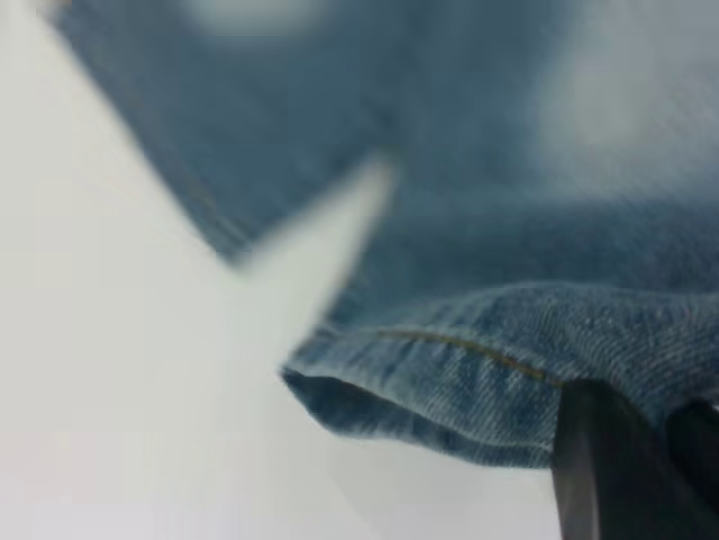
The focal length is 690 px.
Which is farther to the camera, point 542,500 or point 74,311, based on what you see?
point 74,311

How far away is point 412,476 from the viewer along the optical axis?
312 mm

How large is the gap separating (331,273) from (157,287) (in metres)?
0.11

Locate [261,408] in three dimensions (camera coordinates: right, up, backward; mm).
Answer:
(-54, -66, -349)

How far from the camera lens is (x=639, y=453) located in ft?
0.32

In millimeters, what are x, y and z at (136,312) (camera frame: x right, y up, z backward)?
(-128, -19, -386)

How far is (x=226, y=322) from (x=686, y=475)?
28.8cm

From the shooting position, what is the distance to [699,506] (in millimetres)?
85

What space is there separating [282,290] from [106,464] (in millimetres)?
154

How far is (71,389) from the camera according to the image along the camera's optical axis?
1.336 ft

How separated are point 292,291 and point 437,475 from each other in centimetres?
11.1

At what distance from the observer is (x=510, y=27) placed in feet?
0.91

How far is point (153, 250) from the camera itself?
381 millimetres

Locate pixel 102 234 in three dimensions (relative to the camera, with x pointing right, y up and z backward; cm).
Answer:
(-15.1, 2.5, -39.7)

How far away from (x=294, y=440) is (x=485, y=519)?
99 mm

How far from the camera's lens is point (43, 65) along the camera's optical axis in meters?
0.42

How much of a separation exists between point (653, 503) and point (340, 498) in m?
0.26

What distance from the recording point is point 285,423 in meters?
0.34

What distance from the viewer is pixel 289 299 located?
1.123ft

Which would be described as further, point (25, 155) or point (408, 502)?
point (25, 155)
